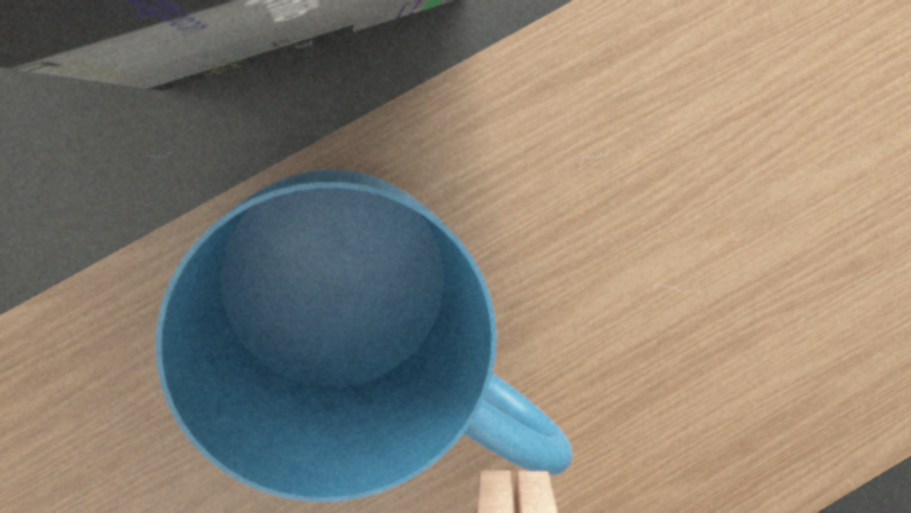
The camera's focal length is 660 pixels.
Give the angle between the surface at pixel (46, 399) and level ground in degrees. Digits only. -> 0
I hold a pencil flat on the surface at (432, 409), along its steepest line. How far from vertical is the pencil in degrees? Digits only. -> 1
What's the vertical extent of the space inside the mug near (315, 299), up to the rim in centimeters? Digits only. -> 6.0
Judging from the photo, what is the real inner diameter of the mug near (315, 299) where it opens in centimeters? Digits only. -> 7.1
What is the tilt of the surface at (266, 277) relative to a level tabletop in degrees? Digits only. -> 0
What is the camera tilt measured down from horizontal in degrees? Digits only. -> 75
